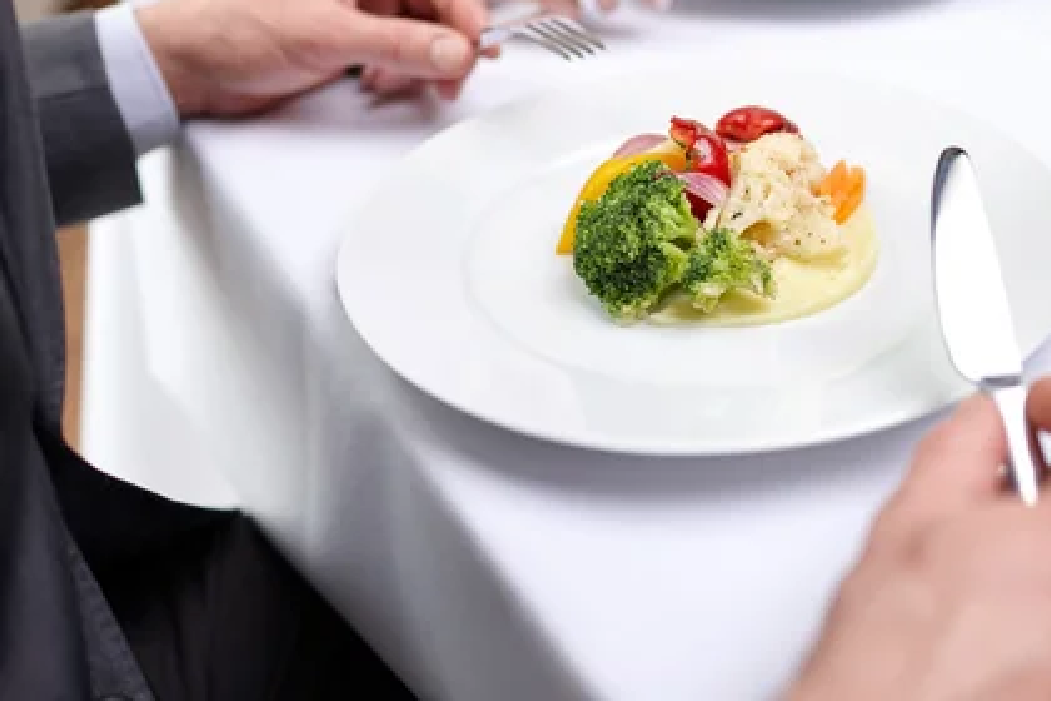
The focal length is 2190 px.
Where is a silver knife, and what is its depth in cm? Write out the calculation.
Location: (982, 311)
Edges: (944, 151), (1029, 504)
Apparent span = √((1029 − 944)² + (504 − 151)²) = 363 px
Real span ≈ 13.0 cm
Distance from the camera = focal length × real span ÷ apparent span = 2190 × 13.0 ÷ 363 = 78.4 cm
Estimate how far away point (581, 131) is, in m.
0.98
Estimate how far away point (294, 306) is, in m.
0.89
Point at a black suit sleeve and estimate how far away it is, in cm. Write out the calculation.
Location: (78, 121)
Edges: (56, 18), (101, 214)
Apparent span = √((101 − 56)² + (214 − 18)²) = 201 px
Real span ≈ 9.4 cm
Distance from the camera = focal length × real span ÷ apparent span = 2190 × 9.4 ÷ 201 = 102.4 cm
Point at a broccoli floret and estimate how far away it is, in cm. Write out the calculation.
Location: (634, 241)
Edges: (611, 316), (661, 163)
Apparent span = √((661 − 611)² + (316 − 163)²) = 161 px
Real span ≈ 6.1 cm
Distance from the camera = focal length × real span ÷ apparent span = 2190 × 6.1 ÷ 161 = 83.0 cm
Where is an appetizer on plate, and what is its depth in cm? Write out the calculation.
Location: (721, 226)
Edges: (559, 239), (869, 219)
Apparent span = √((869 − 559)² + (239 − 219)²) = 311 px
Real span ≈ 12.1 cm
Distance from the camera = focal length × real span ÷ apparent span = 2190 × 12.1 ÷ 311 = 85.2 cm
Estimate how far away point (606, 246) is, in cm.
82.6
